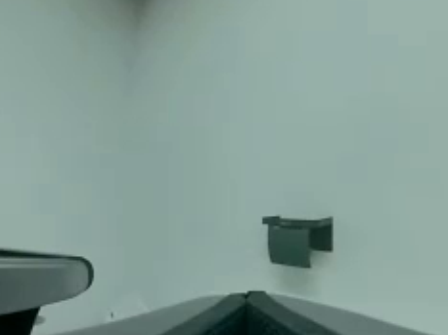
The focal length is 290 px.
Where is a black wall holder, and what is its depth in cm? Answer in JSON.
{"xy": [293, 240], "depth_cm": 73.9}
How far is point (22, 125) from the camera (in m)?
1.148
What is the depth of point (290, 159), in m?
0.898
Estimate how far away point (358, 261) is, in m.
0.718
